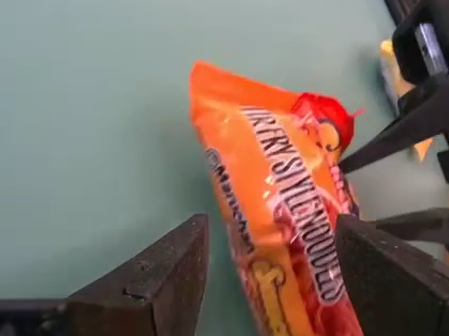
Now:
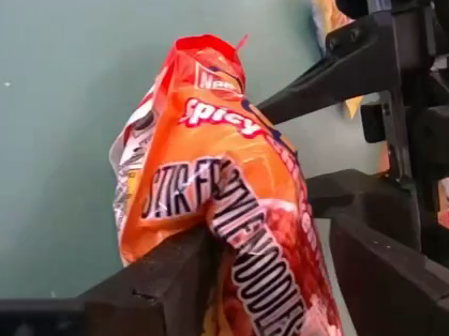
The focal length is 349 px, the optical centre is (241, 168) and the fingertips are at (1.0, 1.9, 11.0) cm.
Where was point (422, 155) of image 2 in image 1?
out of view
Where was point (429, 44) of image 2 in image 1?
out of view
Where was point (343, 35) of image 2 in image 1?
[412, 95]
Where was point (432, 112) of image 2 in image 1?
out of view
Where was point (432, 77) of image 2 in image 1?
out of view
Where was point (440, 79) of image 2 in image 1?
out of view
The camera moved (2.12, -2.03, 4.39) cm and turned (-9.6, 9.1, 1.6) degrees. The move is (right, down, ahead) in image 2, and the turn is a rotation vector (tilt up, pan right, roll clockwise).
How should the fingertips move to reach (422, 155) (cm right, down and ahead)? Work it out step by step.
Same point in image 1: out of view, so can't triangulate
Estimated depth ≈ 14.0 cm
Right of the camera = (x − centre x) × depth / focal length = (422 − 241) × 14.0 / 349 = 7.3 cm
Down from the camera = (y − centre y) × depth / focal length = (155 − 168) × 14.0 / 349 = -0.5 cm
From the fingertips = (right, down, depth) − fingertips = (7.3, -0.5, 14.0) − (1.0, 1.9, 11.0) = (6.3, -2.4, 3.0) cm
Is that point where the fingertips would close? no
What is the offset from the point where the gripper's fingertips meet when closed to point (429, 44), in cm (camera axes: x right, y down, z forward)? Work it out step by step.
Same point in image 1: out of view, so can't triangulate
Estimated depth ≈ 13.2 cm
Right of the camera = (x − centre x) × depth / focal length = (429 − 241) × 13.2 / 349 = 7.1 cm
Down from the camera = (y − centre y) × depth / focal length = (44 − 168) × 13.2 / 349 = -4.7 cm
From the fingertips = (right, down, depth) − fingertips = (7.1, -4.7, 13.2) − (1.0, 1.9, 11.0) = (6.1, -6.6, 2.2) cm
Is that point where the fingertips would close? no
